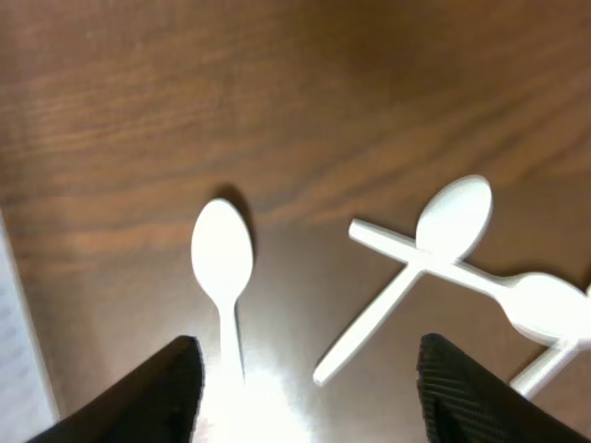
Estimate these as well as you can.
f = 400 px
the spoon at (221, 235) lateral offset from jaws:
Left: 2.1 in.
remaining fingertip advance to the spoon at (221, 235):
6.2 in.
